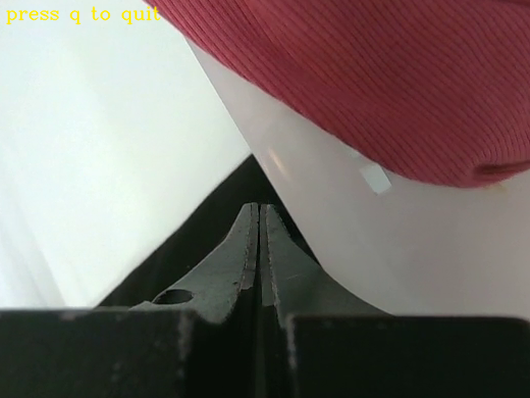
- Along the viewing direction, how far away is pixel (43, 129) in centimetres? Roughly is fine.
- Approx. 36 centimetres.
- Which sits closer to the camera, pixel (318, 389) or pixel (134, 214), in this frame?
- Pixel (318, 389).
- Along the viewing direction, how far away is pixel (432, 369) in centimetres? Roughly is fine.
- Approx. 3 centimetres.
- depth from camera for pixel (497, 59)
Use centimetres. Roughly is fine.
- Approx. 12 centimetres.
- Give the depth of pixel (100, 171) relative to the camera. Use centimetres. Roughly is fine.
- Approx. 31 centimetres.
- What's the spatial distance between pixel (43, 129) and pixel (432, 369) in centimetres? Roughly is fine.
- Approx. 40 centimetres.
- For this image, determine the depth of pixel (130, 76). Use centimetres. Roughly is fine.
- Approx. 28 centimetres.
